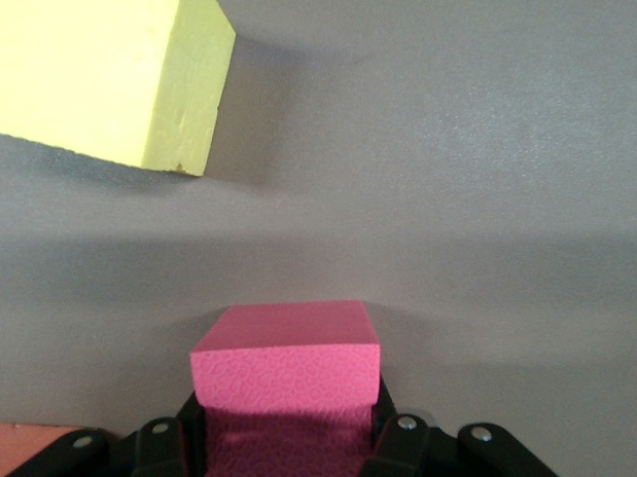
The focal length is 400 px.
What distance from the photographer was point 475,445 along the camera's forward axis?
0.102 metres

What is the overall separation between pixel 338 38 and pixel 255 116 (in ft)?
0.157

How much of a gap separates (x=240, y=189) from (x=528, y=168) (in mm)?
126

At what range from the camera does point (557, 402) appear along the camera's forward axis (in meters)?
0.180

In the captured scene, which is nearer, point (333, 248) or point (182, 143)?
point (182, 143)

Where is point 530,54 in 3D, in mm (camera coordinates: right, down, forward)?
(89, -78, 166)

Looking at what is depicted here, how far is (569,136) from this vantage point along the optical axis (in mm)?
169

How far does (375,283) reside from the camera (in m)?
0.178

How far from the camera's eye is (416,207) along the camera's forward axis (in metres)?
0.174

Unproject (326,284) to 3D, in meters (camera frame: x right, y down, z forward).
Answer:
(0.004, 0.020, 0.178)

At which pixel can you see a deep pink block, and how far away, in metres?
(287, 362), 0.119 metres

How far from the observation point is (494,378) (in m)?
0.180

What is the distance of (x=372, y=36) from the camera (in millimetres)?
167

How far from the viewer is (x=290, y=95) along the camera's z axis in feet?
0.561

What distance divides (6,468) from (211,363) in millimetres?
132

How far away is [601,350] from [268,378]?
15.5 cm

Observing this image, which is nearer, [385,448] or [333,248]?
[385,448]
